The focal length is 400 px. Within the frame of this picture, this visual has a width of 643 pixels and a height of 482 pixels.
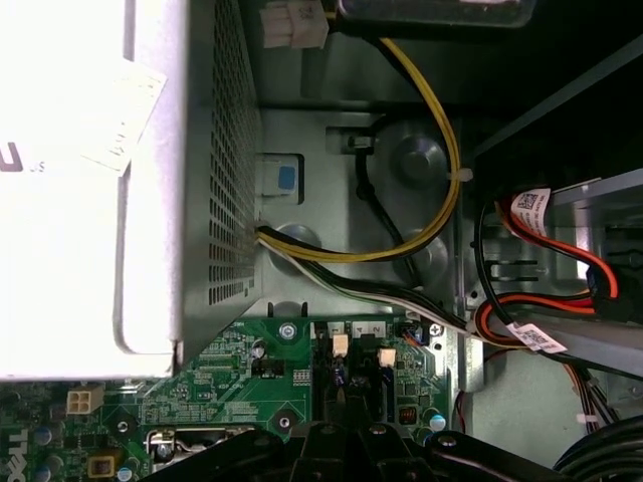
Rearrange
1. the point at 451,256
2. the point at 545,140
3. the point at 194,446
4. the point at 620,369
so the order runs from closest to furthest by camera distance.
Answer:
the point at 620,369
the point at 545,140
the point at 194,446
the point at 451,256

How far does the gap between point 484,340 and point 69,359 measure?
17.6 centimetres

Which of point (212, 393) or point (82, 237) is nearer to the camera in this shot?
point (82, 237)

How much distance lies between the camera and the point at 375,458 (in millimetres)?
93

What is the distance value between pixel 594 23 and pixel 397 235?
0.116 metres

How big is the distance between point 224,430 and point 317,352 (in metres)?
0.057

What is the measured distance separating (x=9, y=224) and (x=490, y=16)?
75mm

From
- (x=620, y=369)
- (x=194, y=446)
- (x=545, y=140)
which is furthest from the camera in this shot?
(x=194, y=446)

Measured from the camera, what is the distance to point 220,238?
0.276 ft

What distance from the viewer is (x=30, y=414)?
0.596ft

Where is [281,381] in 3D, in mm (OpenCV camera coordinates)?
(-19, 66, 192)

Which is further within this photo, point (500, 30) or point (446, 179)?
point (446, 179)

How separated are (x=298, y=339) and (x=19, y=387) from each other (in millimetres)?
131

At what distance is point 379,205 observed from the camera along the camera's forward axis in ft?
0.688

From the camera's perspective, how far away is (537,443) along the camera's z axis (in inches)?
8.54

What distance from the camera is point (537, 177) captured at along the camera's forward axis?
0.145 m

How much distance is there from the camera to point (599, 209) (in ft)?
0.504

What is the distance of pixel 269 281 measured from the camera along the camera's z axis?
8.02 inches

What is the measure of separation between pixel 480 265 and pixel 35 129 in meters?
0.136

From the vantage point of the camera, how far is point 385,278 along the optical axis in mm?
207

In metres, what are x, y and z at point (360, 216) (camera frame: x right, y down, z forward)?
(0.020, -0.015, 0.210)

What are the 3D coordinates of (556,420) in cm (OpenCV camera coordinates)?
(13.1, 9.8, 21.9)
